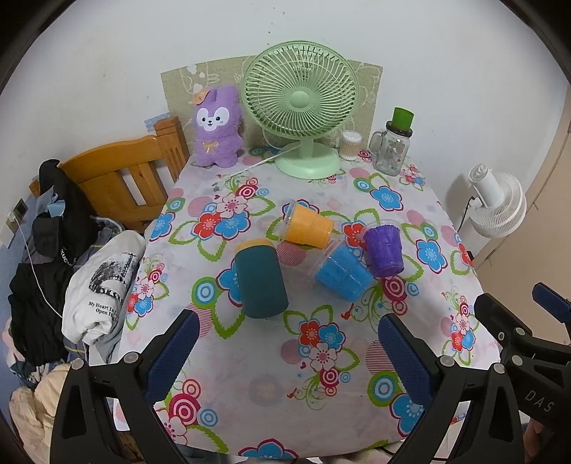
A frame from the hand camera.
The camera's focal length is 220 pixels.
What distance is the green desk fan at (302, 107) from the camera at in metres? ~0.332 m.
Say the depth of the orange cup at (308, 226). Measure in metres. ~0.351 m.
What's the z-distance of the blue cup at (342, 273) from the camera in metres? ~0.301 m.
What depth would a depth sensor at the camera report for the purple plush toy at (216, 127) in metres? ~0.465 m.
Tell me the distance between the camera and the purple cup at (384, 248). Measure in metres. ~0.325 m.
